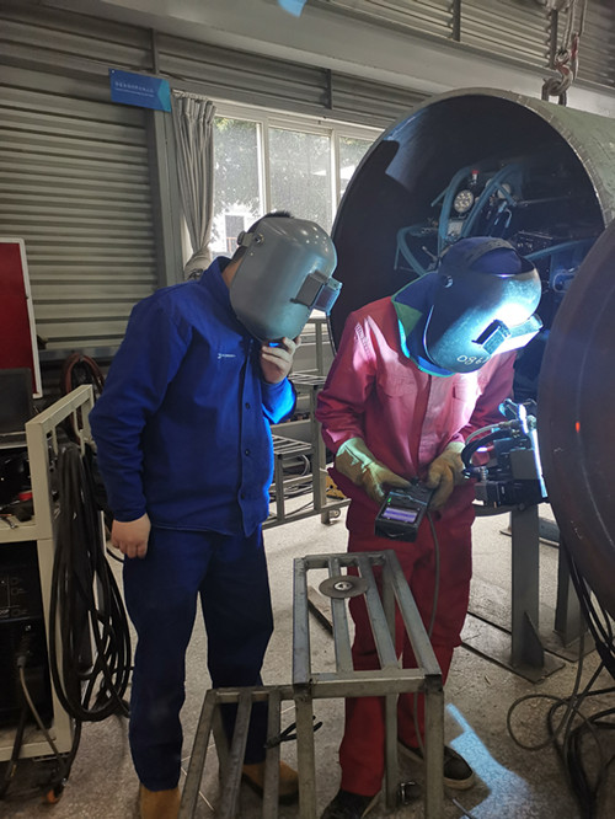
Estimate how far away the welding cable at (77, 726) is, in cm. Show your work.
Endpoints: (21, 664), (52, 804)
Physical size ≈ 40.7 cm
Size in the image = sqrt((52 - 21)^2 + (804 - 664)^2) = 143 px
Focal length ≈ 640 px
Distance from the camera = focal length * physical size / size in the image = 640 * 40.7 / 143 = 182.2 cm
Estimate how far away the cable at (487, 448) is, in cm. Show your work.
Endpoints: (461, 458), (522, 436)
Physical size ≈ 15.5 cm
Size in the image = sqrt((522 - 461)^2 + (458 - 436)^2) = 65 px
Distance from the camera = focal length * physical size / size in the image = 640 * 15.5 / 65 = 152.6 cm
